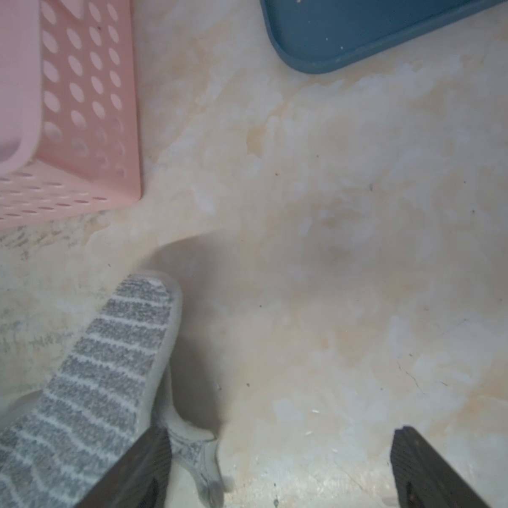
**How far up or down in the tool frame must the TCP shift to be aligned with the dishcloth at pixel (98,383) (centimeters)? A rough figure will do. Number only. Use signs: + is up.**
-4

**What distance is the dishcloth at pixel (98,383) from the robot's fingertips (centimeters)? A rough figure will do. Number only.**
13

